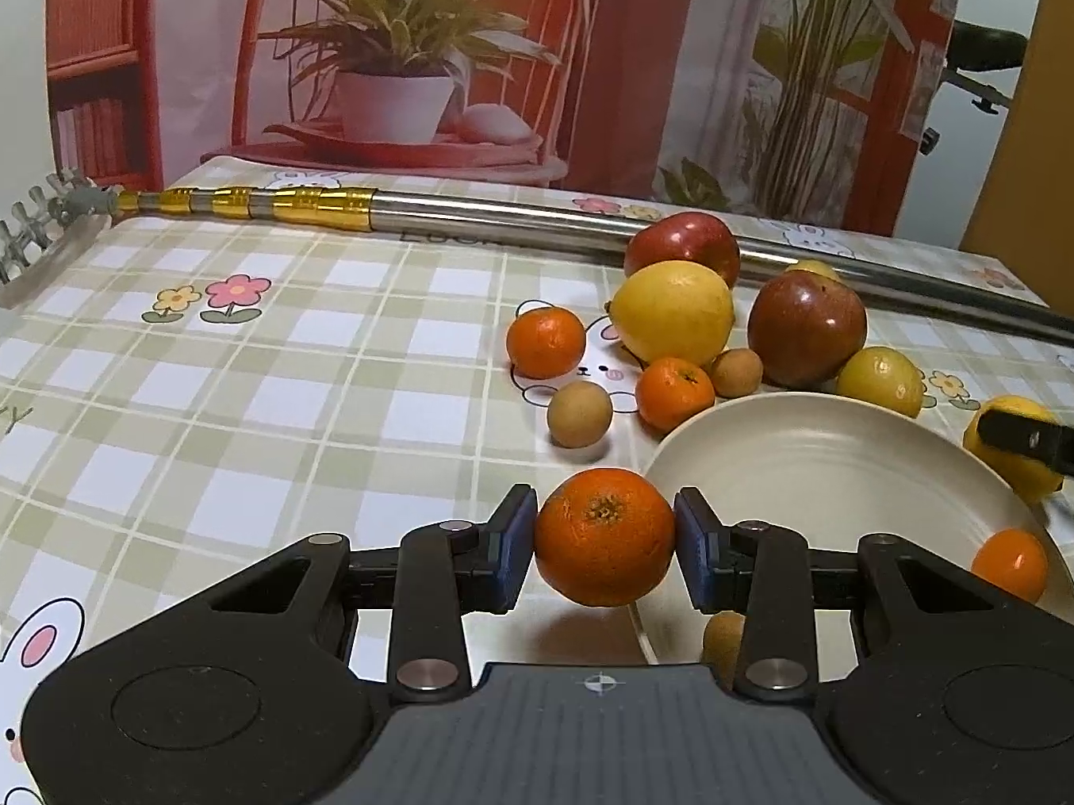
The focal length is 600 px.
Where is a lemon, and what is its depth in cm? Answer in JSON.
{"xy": [673, 307], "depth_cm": 28.0}
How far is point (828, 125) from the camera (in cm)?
69.6
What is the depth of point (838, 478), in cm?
24.3
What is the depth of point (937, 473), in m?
0.24
